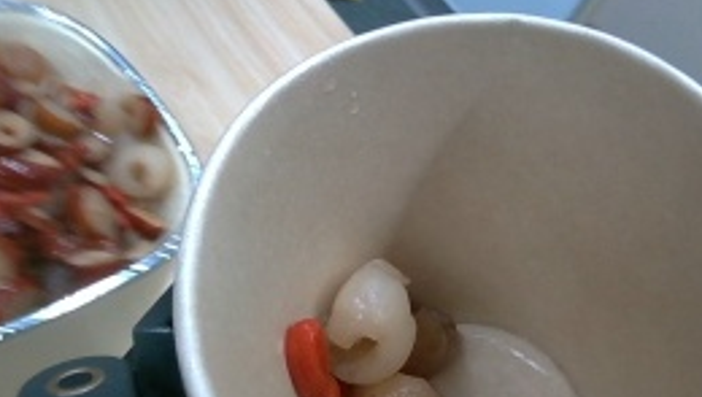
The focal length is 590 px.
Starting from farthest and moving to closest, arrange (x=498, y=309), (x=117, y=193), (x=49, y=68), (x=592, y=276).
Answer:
(x=49, y=68), (x=117, y=193), (x=498, y=309), (x=592, y=276)

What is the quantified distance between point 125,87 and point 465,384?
0.18 meters

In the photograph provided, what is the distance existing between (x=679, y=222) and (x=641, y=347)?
0.03 metres

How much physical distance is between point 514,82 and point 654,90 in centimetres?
2.2

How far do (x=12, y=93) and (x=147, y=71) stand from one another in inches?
9.51

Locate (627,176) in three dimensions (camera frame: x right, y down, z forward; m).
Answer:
(0.046, -0.004, 0.093)

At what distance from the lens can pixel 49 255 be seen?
19.4 centimetres

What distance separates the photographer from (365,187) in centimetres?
11.4

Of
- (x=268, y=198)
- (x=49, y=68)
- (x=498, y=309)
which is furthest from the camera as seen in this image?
(x=49, y=68)

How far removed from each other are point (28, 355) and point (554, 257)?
16.2 cm

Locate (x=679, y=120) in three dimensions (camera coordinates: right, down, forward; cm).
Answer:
(4.9, -1.2, 8.3)

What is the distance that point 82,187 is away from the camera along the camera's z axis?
213 millimetres

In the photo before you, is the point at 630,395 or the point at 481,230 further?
the point at 481,230

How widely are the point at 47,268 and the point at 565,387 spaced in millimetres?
159

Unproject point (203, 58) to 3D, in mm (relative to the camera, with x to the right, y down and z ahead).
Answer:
(-111, -107, 467)

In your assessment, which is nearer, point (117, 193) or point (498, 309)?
point (498, 309)

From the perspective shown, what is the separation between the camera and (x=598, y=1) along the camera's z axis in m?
1.40

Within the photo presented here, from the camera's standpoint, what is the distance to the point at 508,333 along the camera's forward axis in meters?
0.15

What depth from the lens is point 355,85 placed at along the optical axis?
0.307 ft

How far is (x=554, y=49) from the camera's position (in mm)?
91

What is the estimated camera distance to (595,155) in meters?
0.10

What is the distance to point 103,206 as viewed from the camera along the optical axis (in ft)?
0.69
